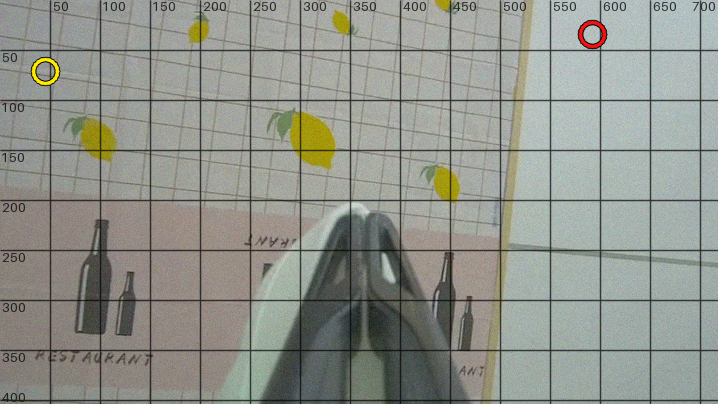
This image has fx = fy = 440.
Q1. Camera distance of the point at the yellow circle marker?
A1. The camera is 65.2 cm from the point at the yellow circle marker.

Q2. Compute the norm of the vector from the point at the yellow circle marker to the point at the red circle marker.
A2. ~121.2 cm

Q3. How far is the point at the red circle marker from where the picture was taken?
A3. About 112.5 cm from the camera.

